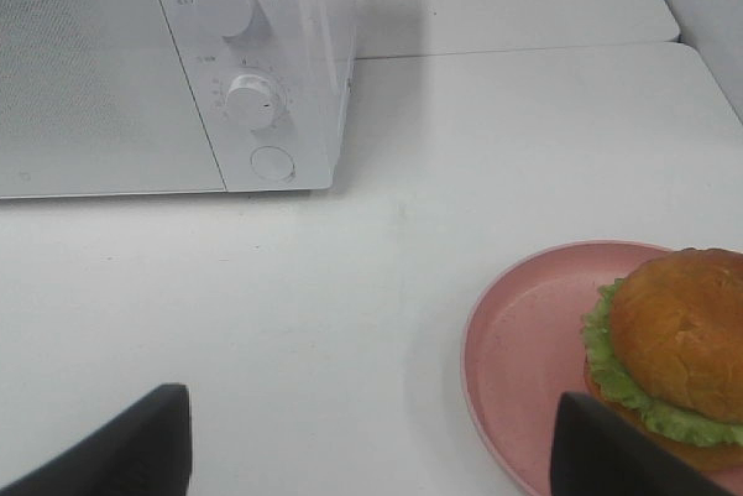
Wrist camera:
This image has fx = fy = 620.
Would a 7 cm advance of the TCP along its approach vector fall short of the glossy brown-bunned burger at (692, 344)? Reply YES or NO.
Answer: YES.
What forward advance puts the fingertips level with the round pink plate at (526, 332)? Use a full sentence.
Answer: In the gripper's forward direction, the gap from the tips to the round pink plate at (526, 332) measures 27 cm.
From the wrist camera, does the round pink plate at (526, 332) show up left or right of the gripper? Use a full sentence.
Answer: In the photo, the round pink plate at (526, 332) is found to the right of the gripper.
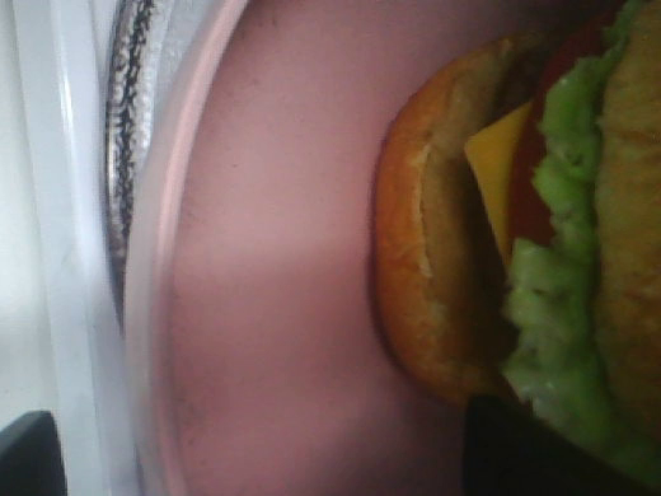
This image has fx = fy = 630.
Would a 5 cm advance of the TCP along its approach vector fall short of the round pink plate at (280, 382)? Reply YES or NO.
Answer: NO.
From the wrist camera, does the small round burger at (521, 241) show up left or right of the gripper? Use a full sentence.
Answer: In the photo, the small round burger at (521, 241) is found to the right of the gripper.
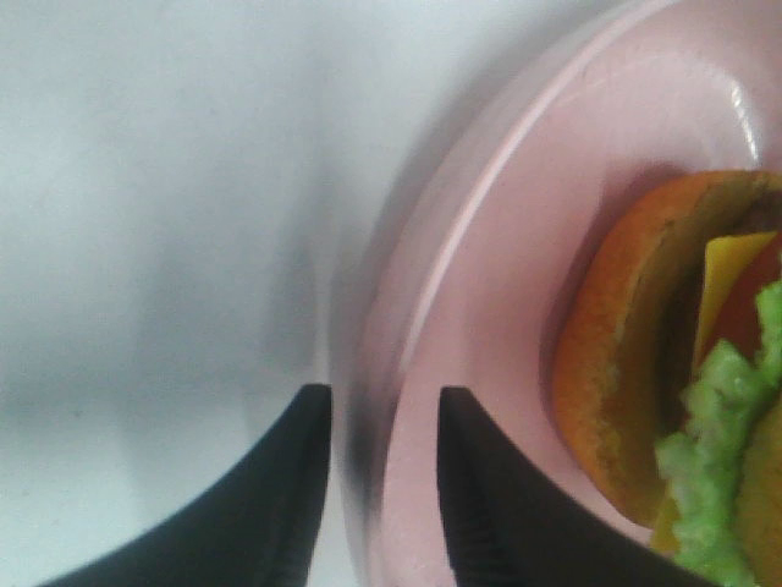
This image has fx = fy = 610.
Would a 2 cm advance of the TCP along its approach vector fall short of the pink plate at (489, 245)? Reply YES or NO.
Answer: YES.
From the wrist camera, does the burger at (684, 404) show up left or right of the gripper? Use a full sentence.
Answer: In the photo, the burger at (684, 404) is found to the right of the gripper.
